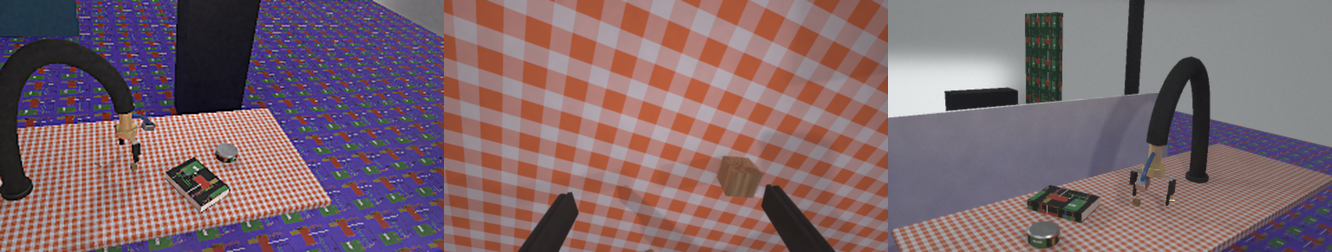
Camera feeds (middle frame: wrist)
please estimate depth for the block at (739,177)
[cm]
=> The camera is 11.2 cm from the block at (739,177).
Report the point-to-point distance between the spot at pixel (783,95) and the block at (739,177). [cm]
=> Looks like 6.0 cm.
Note to self: check how much farther the spot at pixel (662,231) is from the camera than the spot at pixel (505,63). [cm]
=> Roughly 5.9 cm.
Please compute the straight-line distance between the spot at pixel (662,242) and the spot at pixel (681,66). [cm]
=> roughly 15.6 cm
Give me the depth of the spot at pixel (696,107). [cm]
=> It's 11.3 cm away.
